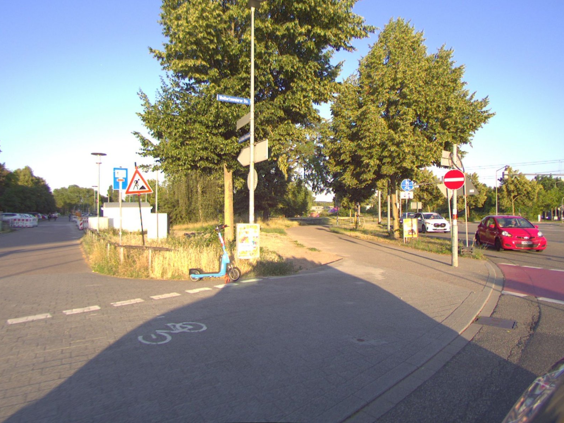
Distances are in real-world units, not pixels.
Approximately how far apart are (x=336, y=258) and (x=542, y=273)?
5.34 m

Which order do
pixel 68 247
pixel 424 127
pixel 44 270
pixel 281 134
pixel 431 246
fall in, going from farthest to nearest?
pixel 424 127 > pixel 68 247 > pixel 431 246 > pixel 281 134 > pixel 44 270

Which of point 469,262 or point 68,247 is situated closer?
point 469,262

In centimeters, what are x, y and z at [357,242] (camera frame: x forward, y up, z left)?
(1720, -145, -362)

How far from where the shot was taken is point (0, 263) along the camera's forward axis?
34.9ft

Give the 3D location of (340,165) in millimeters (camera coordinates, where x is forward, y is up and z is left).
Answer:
(19797, 2514, -3273)

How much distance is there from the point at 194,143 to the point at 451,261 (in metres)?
8.91

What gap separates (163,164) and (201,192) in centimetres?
2303

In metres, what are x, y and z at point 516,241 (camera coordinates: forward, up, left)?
(14.37, -1.16, -9.25)

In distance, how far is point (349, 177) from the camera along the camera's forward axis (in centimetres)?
1894

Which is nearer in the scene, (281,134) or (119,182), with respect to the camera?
(119,182)

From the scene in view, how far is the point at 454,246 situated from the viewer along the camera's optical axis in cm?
1427

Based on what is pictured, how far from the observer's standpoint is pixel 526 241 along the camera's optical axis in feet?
46.9

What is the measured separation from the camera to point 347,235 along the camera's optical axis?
22102 millimetres

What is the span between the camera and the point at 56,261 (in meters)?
11.5

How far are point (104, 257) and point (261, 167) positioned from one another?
19.6 metres

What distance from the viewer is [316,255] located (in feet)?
39.8

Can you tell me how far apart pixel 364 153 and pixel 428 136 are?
3831 mm

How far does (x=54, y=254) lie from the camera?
13602 mm

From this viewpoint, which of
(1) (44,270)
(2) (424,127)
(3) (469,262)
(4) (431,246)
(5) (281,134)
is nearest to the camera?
(1) (44,270)

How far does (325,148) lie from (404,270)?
1167 cm

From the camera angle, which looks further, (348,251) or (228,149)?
(348,251)

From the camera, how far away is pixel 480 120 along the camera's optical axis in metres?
17.3
